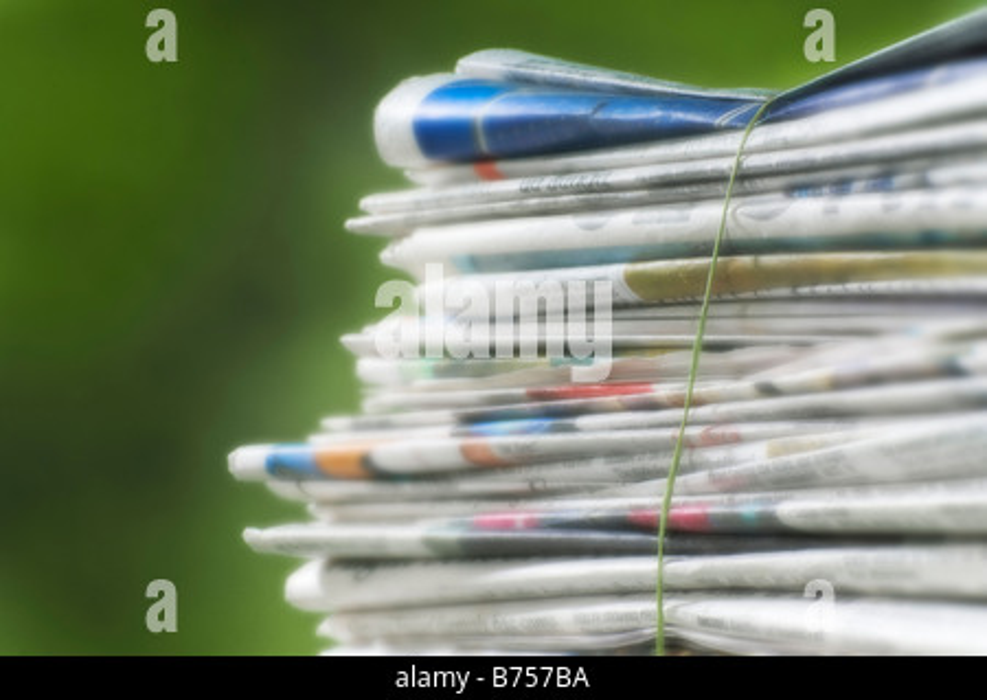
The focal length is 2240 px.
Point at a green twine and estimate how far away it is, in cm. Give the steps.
Location: (689, 389)
Endpoints: (654, 652), (768, 99)
Size in pixels = sqrt((768 - 654)^2 + (652 - 99)^2) = 565 px
Physical size: about 20.0 cm
Distance = focal length * physical size / size in pixels = 2240 * 20.0 / 565 = 79.3 cm
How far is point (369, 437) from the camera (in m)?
0.88
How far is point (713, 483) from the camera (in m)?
0.79
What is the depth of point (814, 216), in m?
0.77
